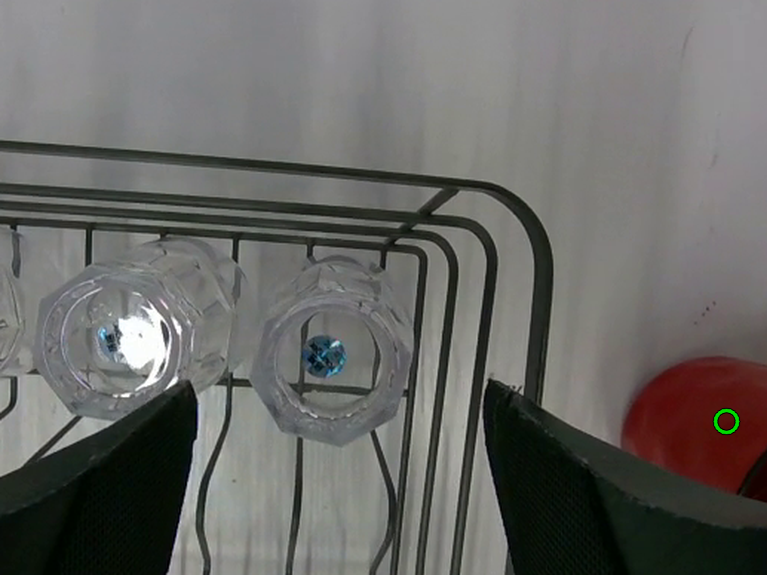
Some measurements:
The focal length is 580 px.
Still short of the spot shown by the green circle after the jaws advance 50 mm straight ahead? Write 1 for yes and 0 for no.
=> 0
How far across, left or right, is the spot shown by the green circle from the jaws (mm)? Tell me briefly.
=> Estimate: 143 mm right.
